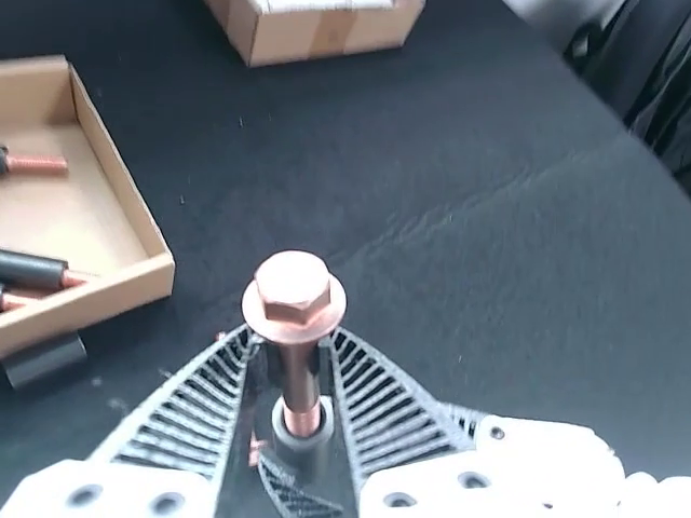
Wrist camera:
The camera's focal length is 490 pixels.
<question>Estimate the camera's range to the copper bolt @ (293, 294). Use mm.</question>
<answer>110</answer>
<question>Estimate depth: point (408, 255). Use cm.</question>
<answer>37.1</answer>
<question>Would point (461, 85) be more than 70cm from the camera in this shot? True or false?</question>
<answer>false</answer>
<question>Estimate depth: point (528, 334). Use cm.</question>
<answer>37.7</answer>
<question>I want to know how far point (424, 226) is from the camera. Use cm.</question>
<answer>39.2</answer>
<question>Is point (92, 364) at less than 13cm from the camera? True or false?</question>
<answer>false</answer>
